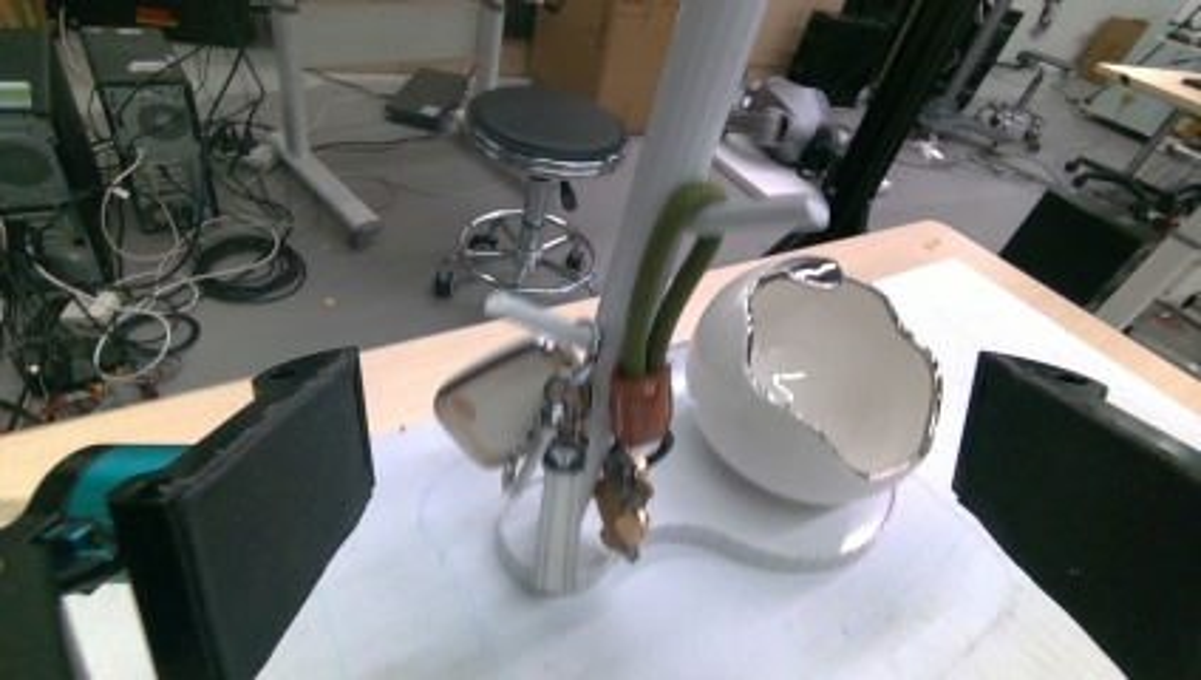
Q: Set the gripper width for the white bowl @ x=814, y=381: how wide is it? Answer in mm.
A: approx. 124 mm
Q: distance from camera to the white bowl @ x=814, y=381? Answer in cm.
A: approx. 37.0 cm
